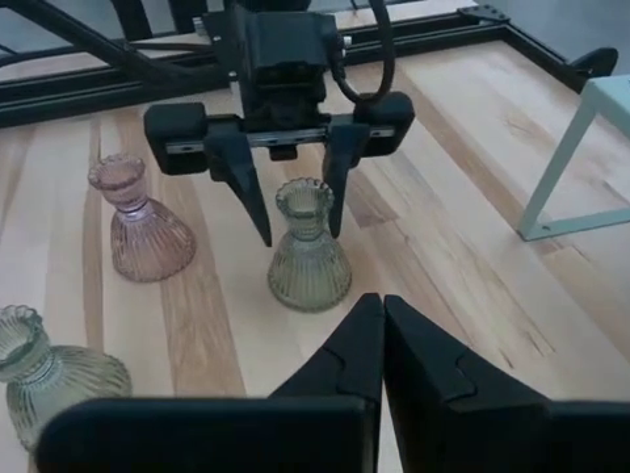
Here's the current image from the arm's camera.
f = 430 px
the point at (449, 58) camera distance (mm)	602
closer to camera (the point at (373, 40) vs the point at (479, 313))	point at (479, 313)
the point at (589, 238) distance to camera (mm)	368
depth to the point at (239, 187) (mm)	291
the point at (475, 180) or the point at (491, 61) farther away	point at (491, 61)
